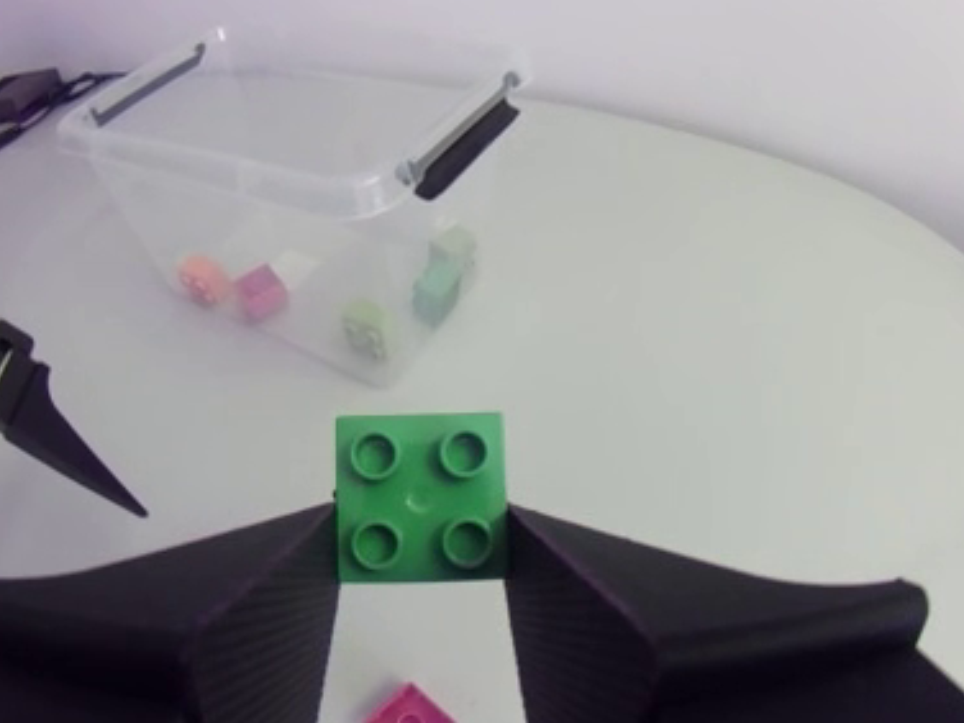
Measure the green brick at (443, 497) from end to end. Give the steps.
True size ≈ 3.3 cm
Opposite edges: (334, 497), (506, 497)
Size in the image = 506 - 334 = 172 px
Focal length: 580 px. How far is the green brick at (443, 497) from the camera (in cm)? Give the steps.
Distance from the camera = focal length * true size / size in the image = 580 * 3.3 / 172 = 11.1 cm
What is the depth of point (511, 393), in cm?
37.8
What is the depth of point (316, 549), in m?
0.089
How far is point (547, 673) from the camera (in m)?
0.077
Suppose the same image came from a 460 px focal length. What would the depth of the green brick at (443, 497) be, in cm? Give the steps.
Distance from the camera = focal length * true size / size in the image = 460 * 3.3 / 172 = 8.8 cm
